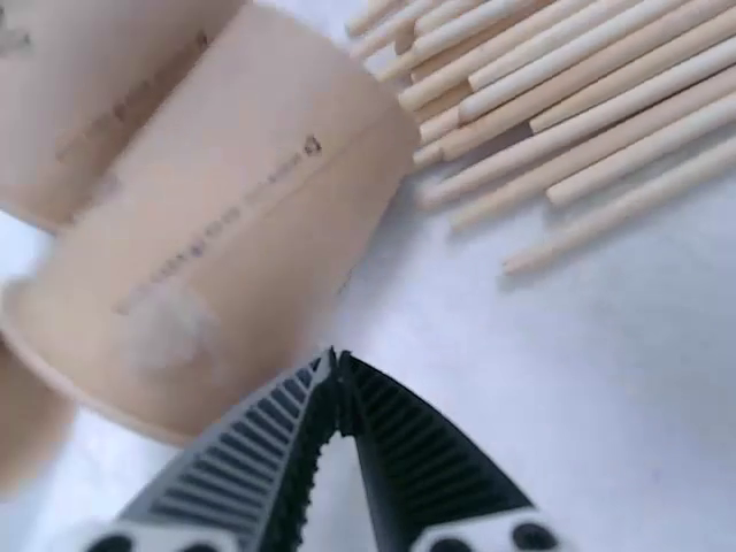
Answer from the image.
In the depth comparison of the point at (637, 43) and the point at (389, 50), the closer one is the point at (637, 43).
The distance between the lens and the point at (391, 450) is 0.10 m.
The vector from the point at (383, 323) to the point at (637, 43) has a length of 0.10 m.
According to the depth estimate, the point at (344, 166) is 0.12 m from the camera.
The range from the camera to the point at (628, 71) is 0.13 m.
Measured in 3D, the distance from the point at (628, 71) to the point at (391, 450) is 0.11 m.
